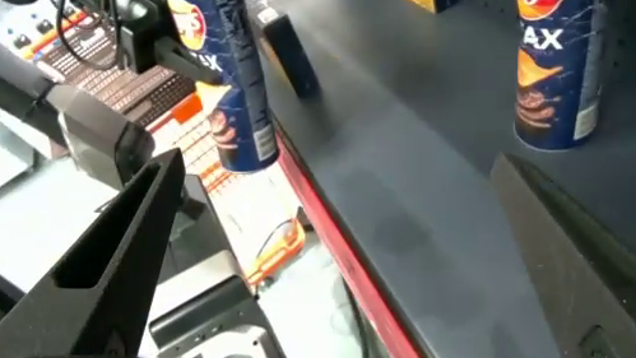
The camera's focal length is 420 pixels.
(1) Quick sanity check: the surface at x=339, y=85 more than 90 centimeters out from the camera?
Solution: No.
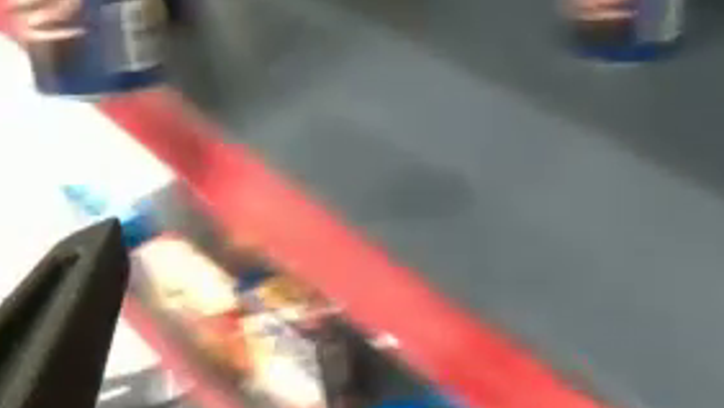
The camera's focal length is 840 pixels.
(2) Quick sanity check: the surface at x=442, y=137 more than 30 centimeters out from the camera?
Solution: Yes.
